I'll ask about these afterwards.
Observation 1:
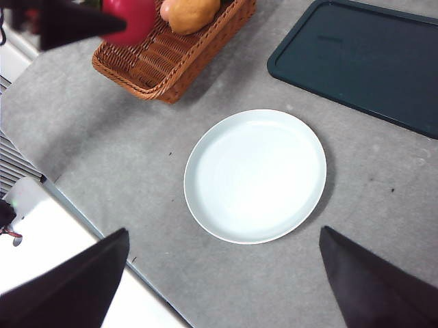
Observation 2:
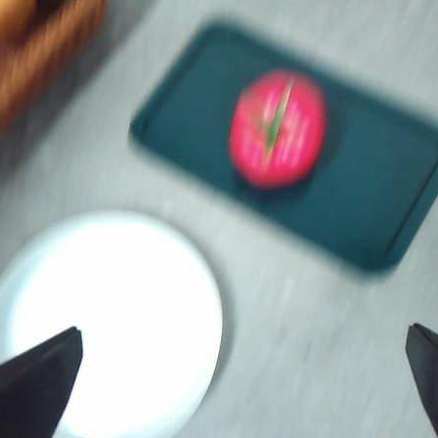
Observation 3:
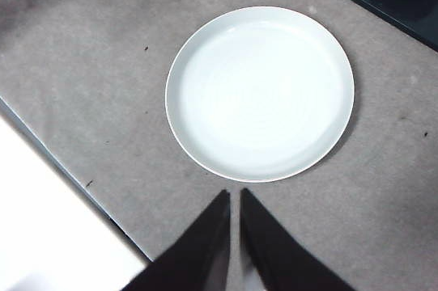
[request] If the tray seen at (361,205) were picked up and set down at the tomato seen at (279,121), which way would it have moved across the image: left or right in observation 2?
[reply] Left
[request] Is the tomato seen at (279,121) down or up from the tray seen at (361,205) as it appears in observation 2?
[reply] Up
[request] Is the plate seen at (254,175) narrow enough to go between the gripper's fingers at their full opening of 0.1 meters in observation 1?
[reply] No
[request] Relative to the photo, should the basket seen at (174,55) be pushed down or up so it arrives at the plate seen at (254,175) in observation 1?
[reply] Down
